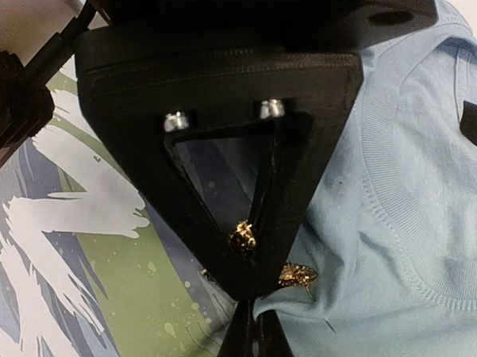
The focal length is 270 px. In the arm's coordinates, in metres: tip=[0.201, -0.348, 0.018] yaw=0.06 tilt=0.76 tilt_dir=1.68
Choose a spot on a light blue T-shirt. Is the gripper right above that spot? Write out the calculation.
Light blue T-shirt: pixel (407, 174)
Going straight down, the gripper lands at: (256, 307)
Error right in the image: about 0.071 m
Error up in the image: about 0.053 m
Image right, in the arm's axes = (cos(yaw), sin(yaw)) = (cos(0.06), sin(0.06)) = (0.998, 0.060)
Image up, in the arm's axes = (-sin(yaw), cos(yaw)) = (-0.060, 0.998)
Move = error right * image right + error up * image up = 0.071 * (0.998, 0.060) + 0.053 * (-0.060, 0.998) = (0.068, 0.057) m
Target = tip + move = (0.201, -0.348) + (0.068, 0.057) = (0.269, -0.291) m
Length of the move = sqrt(0.068^2 + 0.057^2) = 0.089 m
Lined up (within 0.02 m)? 0.089 >= 0.02, so no
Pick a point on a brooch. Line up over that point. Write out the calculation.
Brooch: pixel (296, 275)
Going straight down, the gripper lands at: (256, 307)
Error right in the image: about 0.016 m
Error up in the image: about 0.013 m
Image right, in the arm's axes = (cos(yaw), sin(yaw)) = (cos(0.06), sin(0.06)) = (0.998, 0.060)
Image up, in the arm's axes = (-sin(yaw), cos(yaw)) = (-0.060, 0.998)
Move = error right * image right + error up * image up = 0.016 * (0.998, 0.060) + 0.013 * (-0.060, 0.998) = (0.015, 0.014) m
Target = tip + move = (0.201, -0.348) + (0.015, 0.014) = (0.216, -0.334) m
Length of the move = sqrt(0.015^2 + 0.014^2) = 0.021 m
Lined up to begin with (within 0.02 m)? 0.021 >= 0.02, so no
